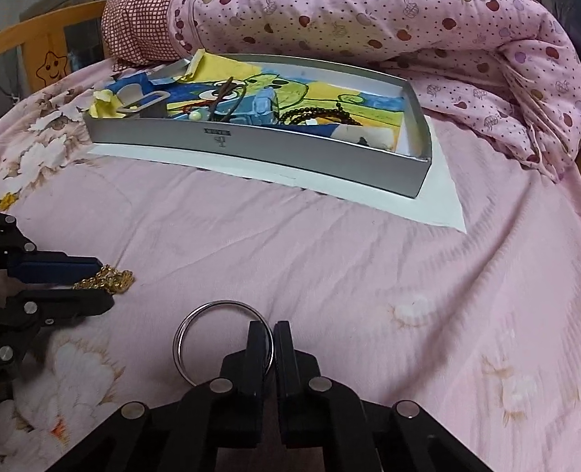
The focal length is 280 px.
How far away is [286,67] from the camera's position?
377mm

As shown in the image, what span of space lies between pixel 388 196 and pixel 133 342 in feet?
0.628

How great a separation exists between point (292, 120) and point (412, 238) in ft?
0.574

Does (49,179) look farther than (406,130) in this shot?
No

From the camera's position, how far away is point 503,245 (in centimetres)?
16.5

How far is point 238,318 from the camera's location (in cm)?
12.8

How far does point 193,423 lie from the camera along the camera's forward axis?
5.7cm

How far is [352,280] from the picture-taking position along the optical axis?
0.147 metres

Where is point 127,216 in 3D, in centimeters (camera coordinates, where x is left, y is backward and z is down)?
(11.0, -17.1, -1.5)

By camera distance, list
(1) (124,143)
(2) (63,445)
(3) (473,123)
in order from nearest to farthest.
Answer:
1. (2) (63,445)
2. (1) (124,143)
3. (3) (473,123)

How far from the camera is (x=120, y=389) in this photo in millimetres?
95

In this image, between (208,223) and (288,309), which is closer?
(288,309)

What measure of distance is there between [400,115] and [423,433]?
0.348 m

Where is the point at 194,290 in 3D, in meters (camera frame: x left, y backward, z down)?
(0.049, -0.137, 0.027)

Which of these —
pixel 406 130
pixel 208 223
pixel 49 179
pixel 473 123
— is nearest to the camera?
pixel 208 223

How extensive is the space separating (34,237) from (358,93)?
40.7 centimetres

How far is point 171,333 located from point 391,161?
174mm

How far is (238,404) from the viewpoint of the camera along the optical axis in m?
0.071

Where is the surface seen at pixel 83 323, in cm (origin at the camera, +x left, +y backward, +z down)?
(10.9, -11.5, 4.5)

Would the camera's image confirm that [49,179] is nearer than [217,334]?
No

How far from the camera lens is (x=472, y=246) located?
169mm

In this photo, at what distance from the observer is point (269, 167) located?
21.8 centimetres

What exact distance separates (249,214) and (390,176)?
0.106m
